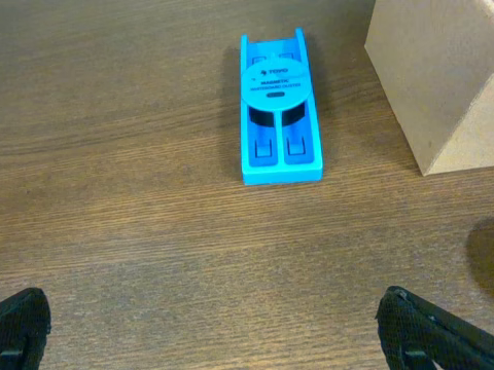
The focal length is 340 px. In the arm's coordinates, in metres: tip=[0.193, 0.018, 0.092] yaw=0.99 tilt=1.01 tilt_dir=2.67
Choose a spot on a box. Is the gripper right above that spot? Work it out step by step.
Box: pixel (457, 50)
Where the gripper would land: (248, 344)
Offset right in the image ≈ 0.117 m
Offset up in the image ≈ 0.124 m
Image right, in the arm's axes = (cos(yaw), sin(yaw)) = (cos(0.99), sin(0.99)) = (0.549, 0.836)
Image up, in the arm's axes = (-sin(yaw), cos(yaw)) = (-0.836, 0.549)
Move = offset right × image right + offset up × image up = 0.117 × (0.549, 0.836) + 0.124 × (-0.836, 0.549) = (-0.039, 0.166) m
Target = tip + move = (0.193, 0.018) + (-0.039, 0.166) = (0.154, 0.184) m
Length of the move = √((-0.039)² + 0.166²) = 0.171 m
Lined up (within 0.02 m)? 0.171 ≥ 0.02, so no
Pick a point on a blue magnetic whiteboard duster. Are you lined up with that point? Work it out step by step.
Blue magnetic whiteboard duster: pixel (281, 142)
Where the gripper would land: (248, 344)
Offset right in the image ≈ 0.029 m
Offset up in the image ≈ 0.120 m
Image right, in the arm's axes = (cos(yaw), sin(yaw)) = (cos(0.99), sin(0.99)) = (0.549, 0.836)
Image up, in the arm's axes = (-sin(yaw), cos(yaw)) = (-0.836, 0.549)
Move = offset right × image right + offset up × image up = 0.029 × (0.549, 0.836) + 0.120 × (-0.836, 0.549) = (-0.084, 0.090) m
Target = tip + move = (0.193, 0.018) + (-0.084, 0.090) = (0.109, 0.108) m
Length of the move = √((-0.084)² + 0.090²) = 0.123 m
Lined up (within 0.02 m)? 0.123 ≥ 0.02, so no
